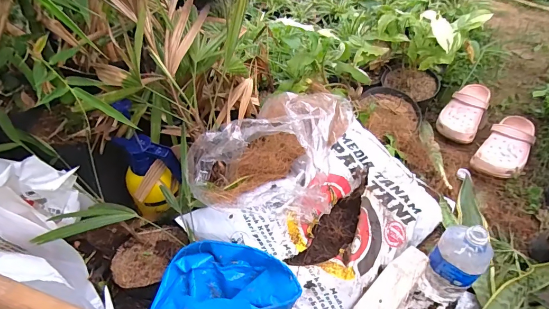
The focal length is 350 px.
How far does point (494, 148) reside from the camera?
0.908 metres

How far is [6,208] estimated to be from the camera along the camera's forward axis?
0.660 m

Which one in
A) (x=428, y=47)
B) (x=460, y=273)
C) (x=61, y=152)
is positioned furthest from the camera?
(x=428, y=47)

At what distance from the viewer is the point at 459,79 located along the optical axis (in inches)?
46.59

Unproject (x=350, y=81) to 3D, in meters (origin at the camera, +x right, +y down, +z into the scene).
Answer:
(0.223, -0.212, 1.015)

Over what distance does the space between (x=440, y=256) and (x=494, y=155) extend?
0.429 meters

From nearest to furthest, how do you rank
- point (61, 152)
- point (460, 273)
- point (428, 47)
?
point (460, 273)
point (61, 152)
point (428, 47)

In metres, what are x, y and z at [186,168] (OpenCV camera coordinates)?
(-0.167, 0.027, 0.659)

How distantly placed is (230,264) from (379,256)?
29.8cm

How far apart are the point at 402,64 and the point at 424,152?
0.368 metres

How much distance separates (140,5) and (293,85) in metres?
0.434

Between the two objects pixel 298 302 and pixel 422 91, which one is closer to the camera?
pixel 298 302

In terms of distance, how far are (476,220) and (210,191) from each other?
2.022 ft

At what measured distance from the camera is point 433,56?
3.208 ft

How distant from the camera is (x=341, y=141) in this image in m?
0.820

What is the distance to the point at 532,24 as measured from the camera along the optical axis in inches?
57.43

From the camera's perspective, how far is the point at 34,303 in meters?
0.447

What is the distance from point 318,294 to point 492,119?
0.857 m

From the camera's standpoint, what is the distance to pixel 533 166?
0.939m

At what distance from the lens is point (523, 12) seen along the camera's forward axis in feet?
5.010

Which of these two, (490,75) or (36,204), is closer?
(36,204)

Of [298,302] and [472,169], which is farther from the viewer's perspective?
[472,169]

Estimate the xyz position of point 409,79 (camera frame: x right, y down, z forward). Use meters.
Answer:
(0.443, -0.246, 1.146)
